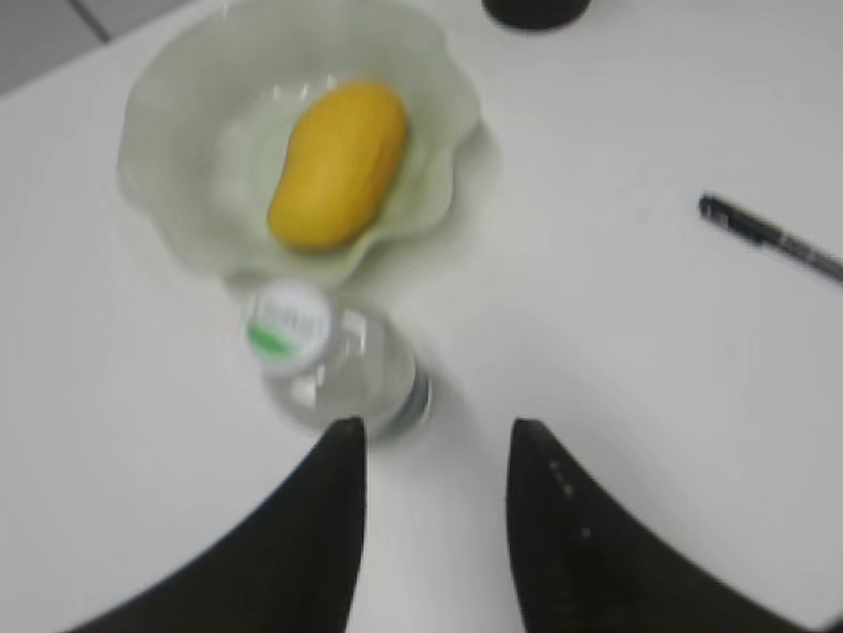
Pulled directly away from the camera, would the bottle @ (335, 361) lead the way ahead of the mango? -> No
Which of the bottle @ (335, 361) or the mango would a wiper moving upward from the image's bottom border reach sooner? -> The bottle
